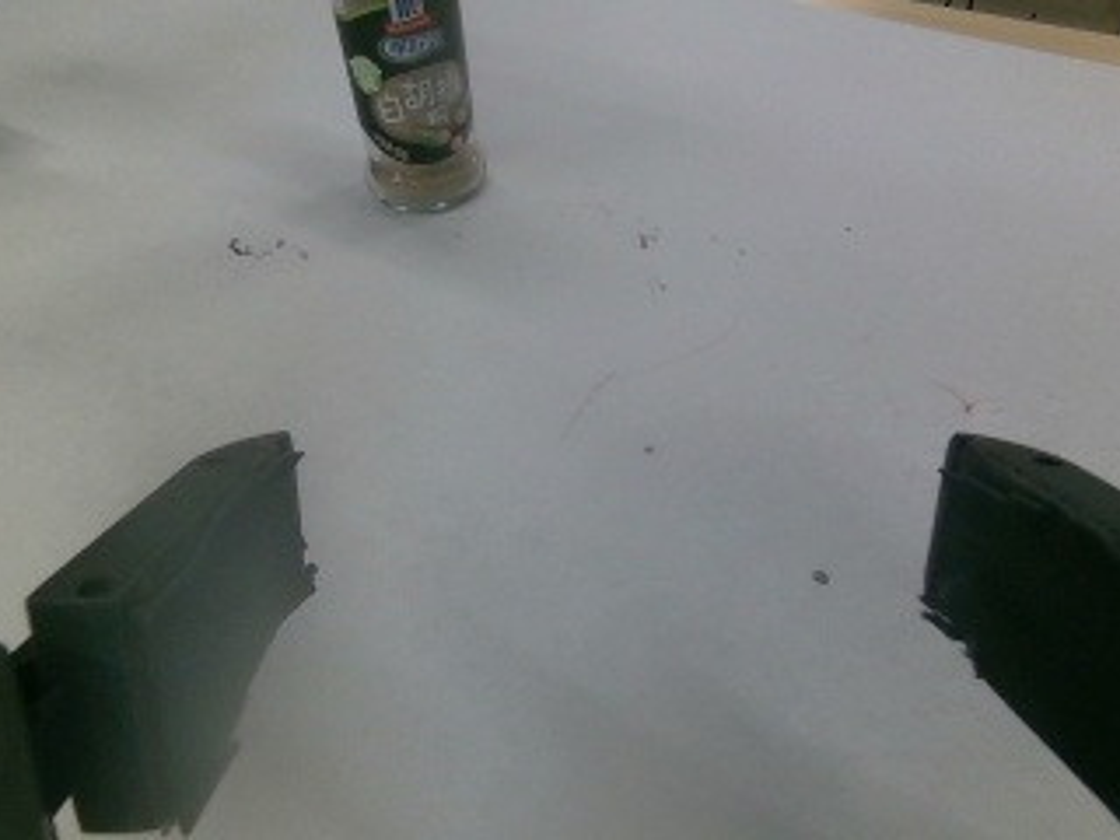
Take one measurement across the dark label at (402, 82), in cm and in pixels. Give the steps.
True span ≈ 3.3 cm
Opposite edges: (356, 89), (463, 75)
Apparent span = √((463 - 356)² + (89 - 75)²) = 108 px
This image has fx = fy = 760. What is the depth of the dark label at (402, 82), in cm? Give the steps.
Distance = focal length · true span / apparent span = 760 · 3.3 / 108 = 23.2 cm
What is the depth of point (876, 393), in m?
0.184
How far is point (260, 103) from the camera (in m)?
0.327
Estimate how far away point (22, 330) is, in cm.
22.0
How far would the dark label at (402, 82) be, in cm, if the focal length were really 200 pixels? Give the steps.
Distance = focal length · true span / apparent span = 200 · 3.3 / 108 = 6.1 cm
